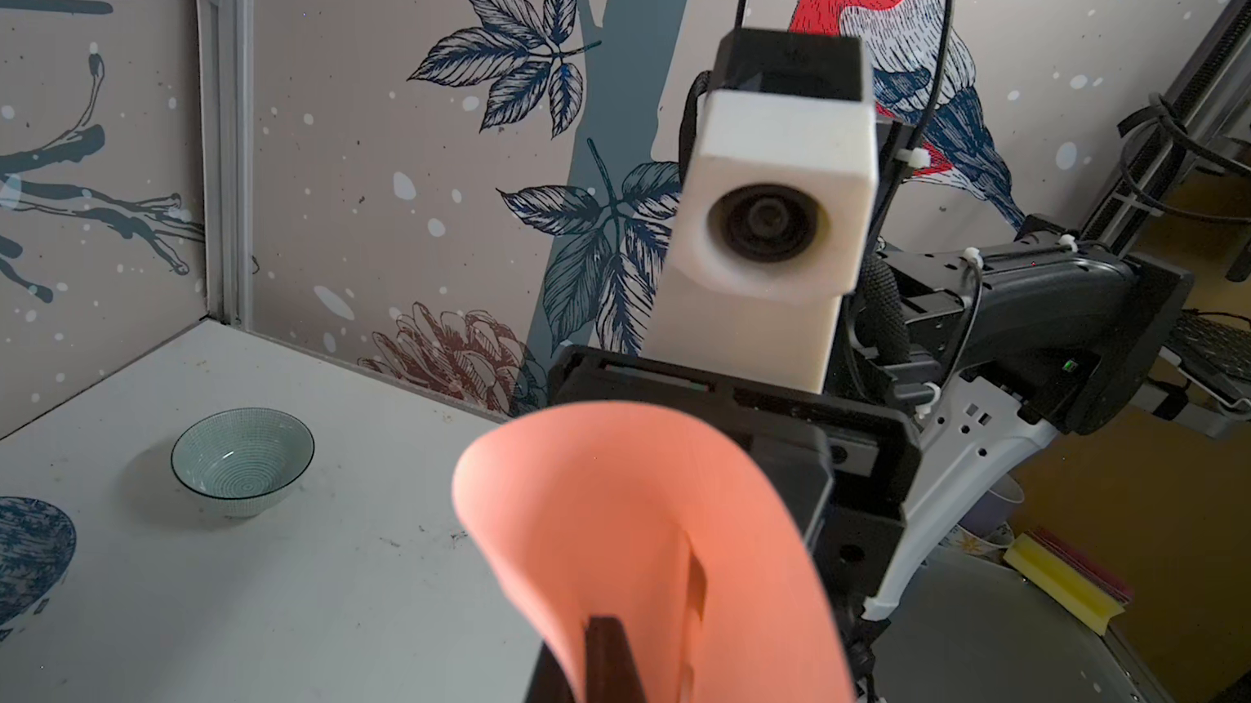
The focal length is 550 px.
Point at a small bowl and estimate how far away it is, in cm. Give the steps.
Position in the image: (242, 457)
Endpoints: (202, 420), (289, 491)
Size in the image = sqrt((289 - 202)^2 + (491 - 420)^2) = 112 px
Real size ≈ 10.4 cm
Distance = focal length * real size / size in the image = 550 * 10.4 / 112 = 51.1 cm
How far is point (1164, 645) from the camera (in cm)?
93.4
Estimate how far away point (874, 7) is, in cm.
56.9
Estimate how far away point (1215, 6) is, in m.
0.535
